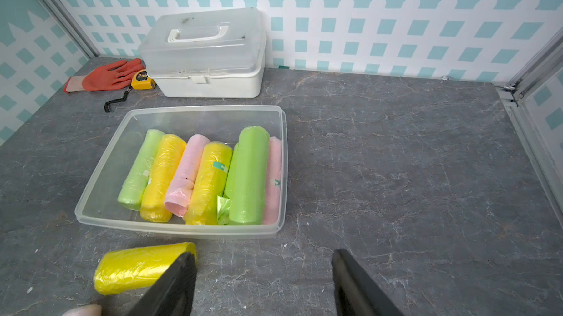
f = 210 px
In this photo, the way the storage box located at (219, 121) must go, left or right, to reach the yellow roll located at (132, 268) is left.
Best lateral move for the gripper to line up with the green roll located at (136, 181): left.
The correct sideways move for the gripper to avoid the pink roll located at (177, 197) is to the right.
The green roll located at (136, 181) is the target; the vertical direction the storage box located at (219, 121) needs to travel in the image is down.
Sliding the storage box located at (219, 121) over to the pink roll located at (177, 197) would move it in the image in this vertical direction: down.
